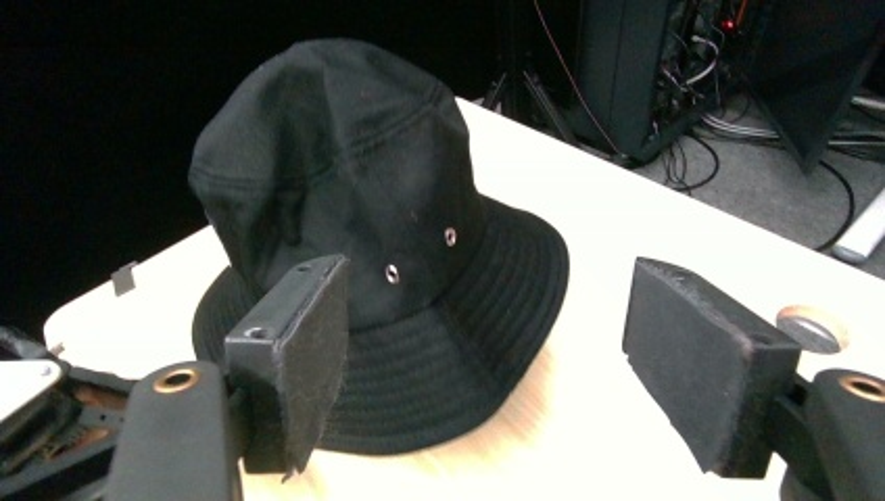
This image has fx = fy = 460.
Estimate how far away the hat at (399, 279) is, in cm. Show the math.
Actual span ≈ 21.6 cm
Opposite edges: (202, 131), (523, 372)
Span in the image = √((523 − 202)² + (372 − 131)²) = 401 px
Depth = focal length × actual span ÷ span in the image = 460 × 21.6 ÷ 401 = 24.8 cm
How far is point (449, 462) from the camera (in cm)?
33.2
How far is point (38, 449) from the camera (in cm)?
24.2
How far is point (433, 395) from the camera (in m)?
0.23
